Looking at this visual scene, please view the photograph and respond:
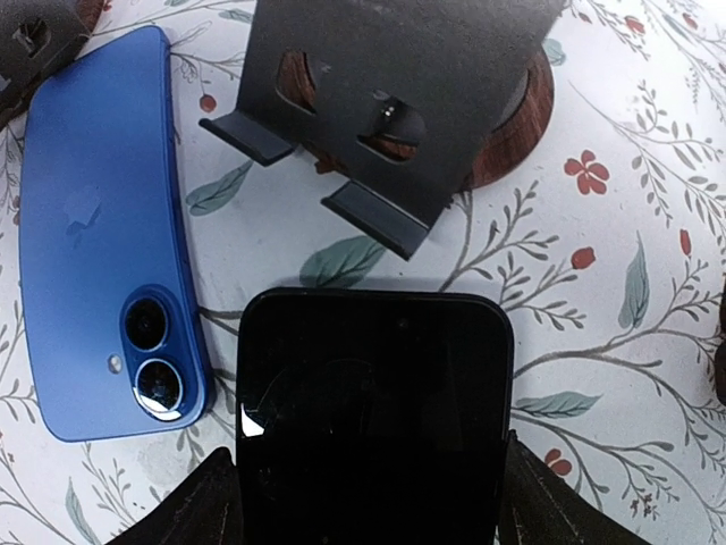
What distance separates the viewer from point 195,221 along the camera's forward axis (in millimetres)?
110

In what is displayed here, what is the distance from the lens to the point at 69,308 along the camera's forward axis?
0.326 feet

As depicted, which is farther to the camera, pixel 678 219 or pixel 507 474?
pixel 678 219

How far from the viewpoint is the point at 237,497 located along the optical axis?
0.087 meters

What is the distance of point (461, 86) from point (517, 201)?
0.048 metres

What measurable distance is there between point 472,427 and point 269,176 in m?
0.090

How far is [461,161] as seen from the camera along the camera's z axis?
0.270 feet

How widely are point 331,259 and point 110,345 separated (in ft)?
0.238

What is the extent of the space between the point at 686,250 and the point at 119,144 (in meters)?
0.202

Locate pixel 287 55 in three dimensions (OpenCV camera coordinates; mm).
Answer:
(-20, -55, 88)

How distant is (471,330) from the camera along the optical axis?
0.093 m

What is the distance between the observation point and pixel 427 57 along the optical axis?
0.237ft

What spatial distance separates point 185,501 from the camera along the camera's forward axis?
2.55 inches

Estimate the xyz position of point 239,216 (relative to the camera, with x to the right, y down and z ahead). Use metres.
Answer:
(-0.037, -0.016, 0.109)

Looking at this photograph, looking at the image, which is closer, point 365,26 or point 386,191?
point 365,26

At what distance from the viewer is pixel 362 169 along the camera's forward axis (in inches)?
3.77

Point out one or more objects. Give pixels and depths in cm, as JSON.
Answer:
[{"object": "black metal stand", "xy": [386, 102], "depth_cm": 8.5}, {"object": "glossy black phone", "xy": [373, 420], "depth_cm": 9.2}]

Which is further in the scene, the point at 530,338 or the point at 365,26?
the point at 530,338
